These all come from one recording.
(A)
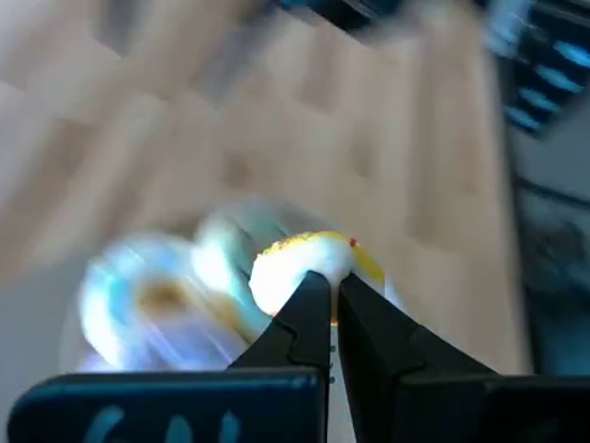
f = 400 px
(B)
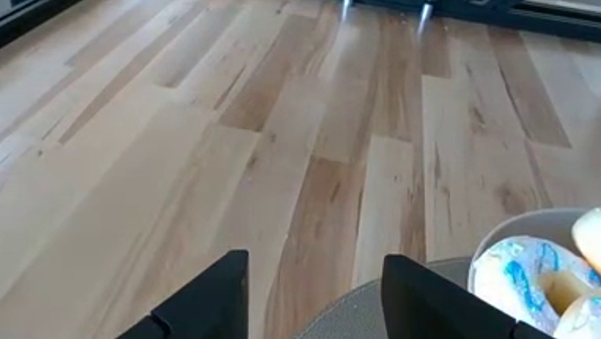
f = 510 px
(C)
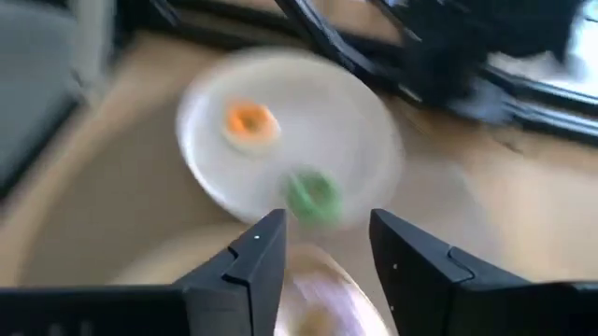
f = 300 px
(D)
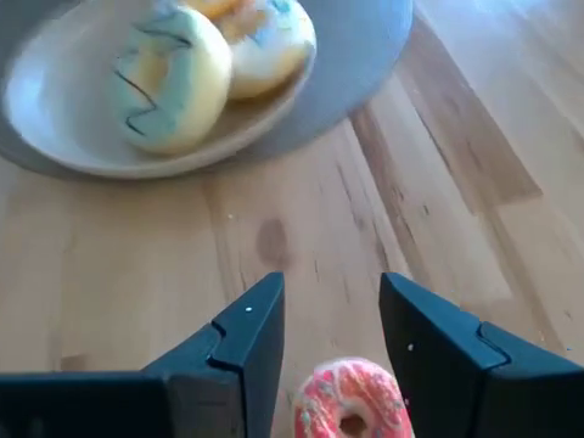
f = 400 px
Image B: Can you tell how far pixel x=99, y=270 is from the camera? 0.282 metres
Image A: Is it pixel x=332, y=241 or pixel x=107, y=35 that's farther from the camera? pixel x=107, y=35
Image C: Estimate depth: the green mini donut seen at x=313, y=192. 0.250 metres
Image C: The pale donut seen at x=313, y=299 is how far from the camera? 0.186 metres
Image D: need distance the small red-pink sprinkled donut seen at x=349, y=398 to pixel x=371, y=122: 0.170 metres
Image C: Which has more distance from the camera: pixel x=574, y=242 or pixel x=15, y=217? pixel x=574, y=242
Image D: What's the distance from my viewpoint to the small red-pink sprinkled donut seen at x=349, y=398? 0.157 metres
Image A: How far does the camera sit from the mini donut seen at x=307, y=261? 0.106 metres
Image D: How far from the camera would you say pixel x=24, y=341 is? 0.199 metres
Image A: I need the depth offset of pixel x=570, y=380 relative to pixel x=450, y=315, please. -0.270 metres
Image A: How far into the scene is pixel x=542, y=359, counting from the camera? 0.297 metres
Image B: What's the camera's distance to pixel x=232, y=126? 0.420 metres
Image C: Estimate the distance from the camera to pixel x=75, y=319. 0.035 metres
